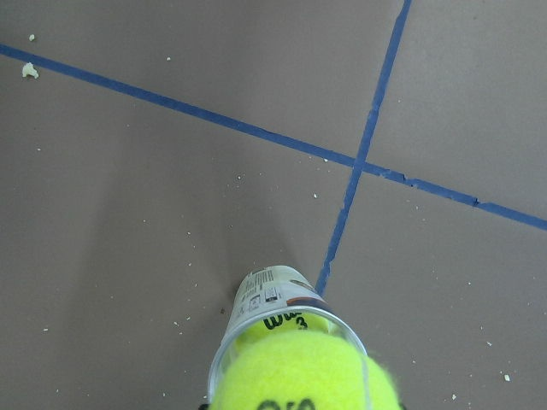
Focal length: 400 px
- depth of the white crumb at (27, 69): 15.5 in.
